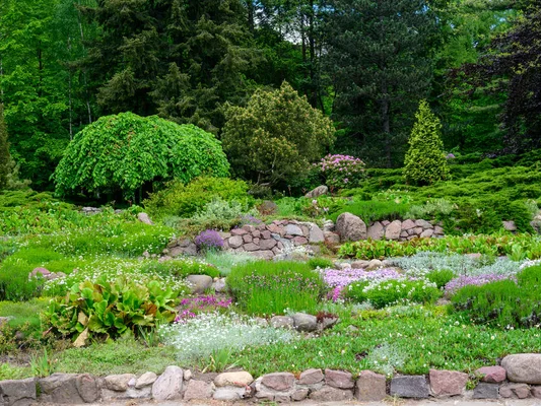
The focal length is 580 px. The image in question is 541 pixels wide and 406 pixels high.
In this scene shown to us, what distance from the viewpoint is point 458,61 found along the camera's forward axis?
26122 mm

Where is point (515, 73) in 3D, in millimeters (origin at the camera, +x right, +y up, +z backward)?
(7269, 3846, -17149)

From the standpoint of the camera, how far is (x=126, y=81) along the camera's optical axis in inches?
876

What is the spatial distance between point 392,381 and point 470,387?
61 centimetres

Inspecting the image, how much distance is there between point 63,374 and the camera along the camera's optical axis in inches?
193

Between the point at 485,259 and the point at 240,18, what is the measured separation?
20.1m

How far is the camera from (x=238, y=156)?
19.6m

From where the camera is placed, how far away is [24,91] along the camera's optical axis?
996 inches

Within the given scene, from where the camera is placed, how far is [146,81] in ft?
75.5

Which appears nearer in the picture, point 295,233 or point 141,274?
point 141,274

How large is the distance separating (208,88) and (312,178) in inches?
219

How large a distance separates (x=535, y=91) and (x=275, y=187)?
359 inches

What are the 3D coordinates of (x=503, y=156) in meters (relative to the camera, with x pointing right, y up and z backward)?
(7.35, 1.45, -18.18)

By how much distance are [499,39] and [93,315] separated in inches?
593

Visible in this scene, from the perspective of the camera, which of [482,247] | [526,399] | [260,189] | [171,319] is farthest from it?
[260,189]

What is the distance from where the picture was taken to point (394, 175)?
736 inches

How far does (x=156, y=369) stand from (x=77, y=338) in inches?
45.4

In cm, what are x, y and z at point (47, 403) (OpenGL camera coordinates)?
(-183, -164, -477)

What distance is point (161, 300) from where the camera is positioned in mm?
6179

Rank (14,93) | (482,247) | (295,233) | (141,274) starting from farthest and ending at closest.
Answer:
(14,93)
(295,233)
(482,247)
(141,274)

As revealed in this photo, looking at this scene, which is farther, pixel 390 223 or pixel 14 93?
pixel 14 93

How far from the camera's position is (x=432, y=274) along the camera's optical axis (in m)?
7.69

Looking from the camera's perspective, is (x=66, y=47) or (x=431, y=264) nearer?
(x=431, y=264)
